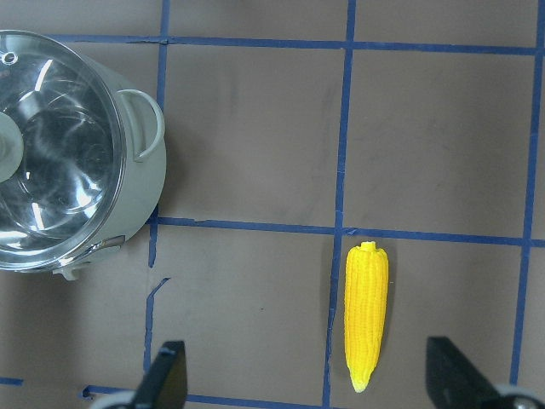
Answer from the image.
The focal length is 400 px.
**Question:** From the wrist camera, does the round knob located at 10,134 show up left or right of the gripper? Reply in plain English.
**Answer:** The round knob located at 10,134 is positioned to the gripper's left.

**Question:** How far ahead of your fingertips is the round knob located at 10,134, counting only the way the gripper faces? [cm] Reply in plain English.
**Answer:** Along the tool axis, the round knob located at 10,134 sits beyond the tool tip by 20.8 centimeters.

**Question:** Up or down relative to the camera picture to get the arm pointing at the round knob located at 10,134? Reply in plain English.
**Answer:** In the wrist camera image, pointing straight at the round knob located at 10,134 requires the gripper to move up.

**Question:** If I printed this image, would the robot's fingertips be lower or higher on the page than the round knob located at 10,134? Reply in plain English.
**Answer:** The robot's fingertips are lower in the image.

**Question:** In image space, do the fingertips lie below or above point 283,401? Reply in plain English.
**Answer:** In the photo, the fingertips are above point 283,401.

